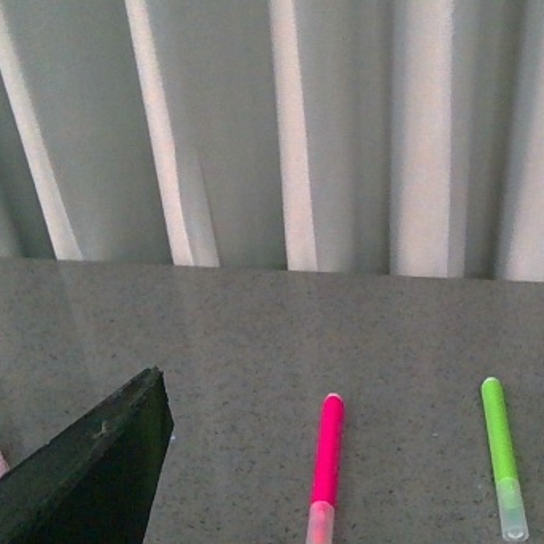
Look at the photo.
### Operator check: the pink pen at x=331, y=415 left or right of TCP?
left

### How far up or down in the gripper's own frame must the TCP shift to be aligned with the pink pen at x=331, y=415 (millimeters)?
258 mm down

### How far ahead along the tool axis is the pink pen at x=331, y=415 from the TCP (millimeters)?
253 mm

